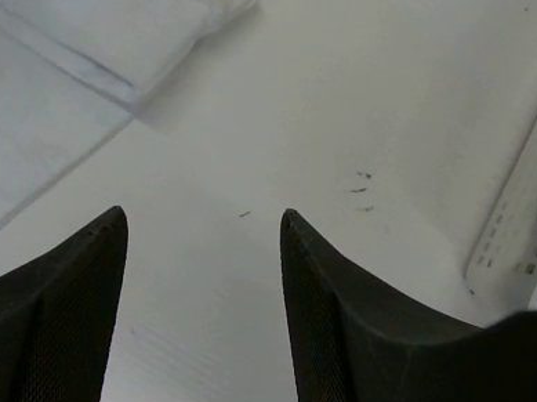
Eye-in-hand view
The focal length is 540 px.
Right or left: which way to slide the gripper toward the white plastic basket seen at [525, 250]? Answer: For the white plastic basket seen at [525, 250], it's right.
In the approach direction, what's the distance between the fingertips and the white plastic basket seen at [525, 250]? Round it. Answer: The white plastic basket seen at [525, 250]: 8 cm.
